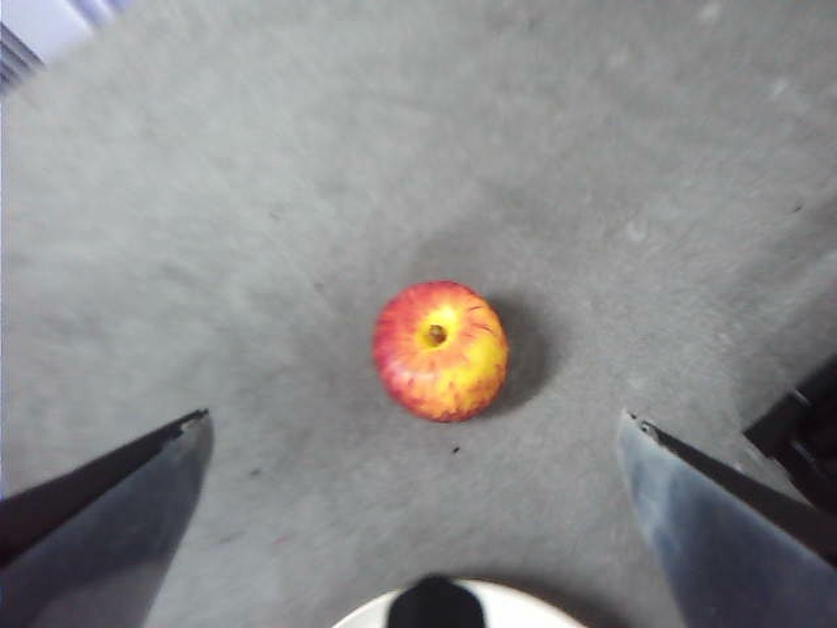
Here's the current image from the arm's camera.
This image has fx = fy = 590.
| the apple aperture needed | 71 mm |
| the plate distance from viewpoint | 277 mm |
